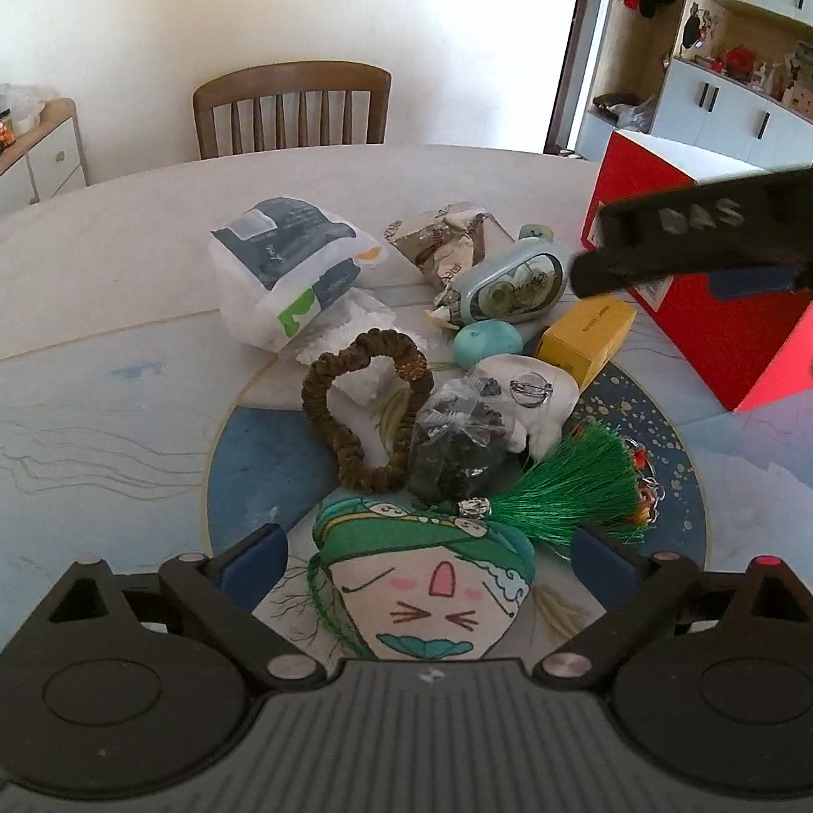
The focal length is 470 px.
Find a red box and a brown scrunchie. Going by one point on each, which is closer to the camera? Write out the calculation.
Red box: pixel (753, 351), depth ≈ 23.4 cm
Brown scrunchie: pixel (378, 343), depth ≈ 20.9 cm
Comparison: 20.9 < 23.4
Closer to the camera: brown scrunchie
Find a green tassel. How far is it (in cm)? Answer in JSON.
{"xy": [586, 481], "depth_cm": 19.8}
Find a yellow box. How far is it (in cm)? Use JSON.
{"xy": [586, 337], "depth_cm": 24.0}
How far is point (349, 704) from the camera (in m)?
0.051
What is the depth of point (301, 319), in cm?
21.6
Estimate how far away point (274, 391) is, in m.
0.231
